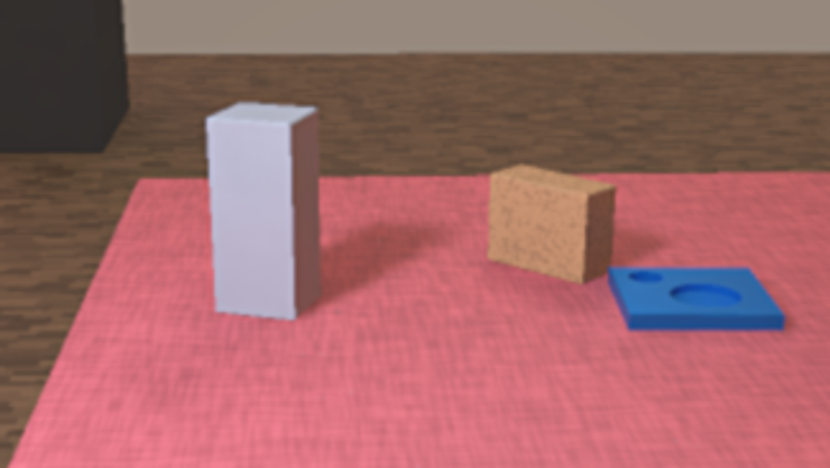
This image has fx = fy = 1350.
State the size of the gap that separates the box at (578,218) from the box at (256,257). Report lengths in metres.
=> 0.102 m
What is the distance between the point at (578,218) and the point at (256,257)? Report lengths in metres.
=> 0.160 m
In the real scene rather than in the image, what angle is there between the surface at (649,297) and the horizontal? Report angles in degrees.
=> 1 degree
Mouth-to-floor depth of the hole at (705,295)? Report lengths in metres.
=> 0.004 m
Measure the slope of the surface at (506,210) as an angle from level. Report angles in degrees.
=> 90 degrees
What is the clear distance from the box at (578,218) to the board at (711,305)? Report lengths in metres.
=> 0.007 m
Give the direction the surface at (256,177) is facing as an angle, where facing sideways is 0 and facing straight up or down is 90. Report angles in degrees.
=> 0 degrees
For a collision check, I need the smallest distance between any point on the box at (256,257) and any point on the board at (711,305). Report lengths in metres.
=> 0.141 m
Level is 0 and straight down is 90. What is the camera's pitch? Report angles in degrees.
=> 17 degrees
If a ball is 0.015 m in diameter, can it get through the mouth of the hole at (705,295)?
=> yep
